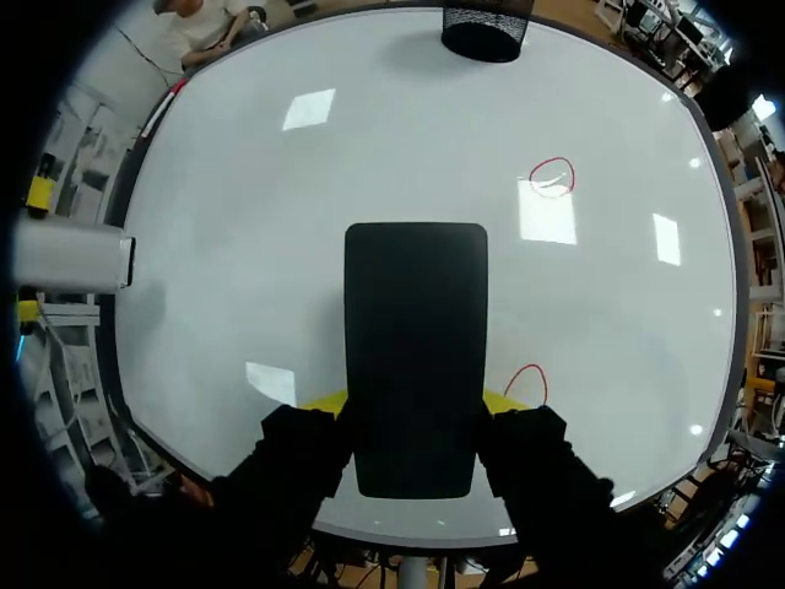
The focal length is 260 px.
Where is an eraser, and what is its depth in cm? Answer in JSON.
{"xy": [415, 344], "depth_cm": 8.6}
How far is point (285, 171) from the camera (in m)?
0.168
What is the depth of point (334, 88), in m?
0.169
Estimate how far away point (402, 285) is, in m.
0.084
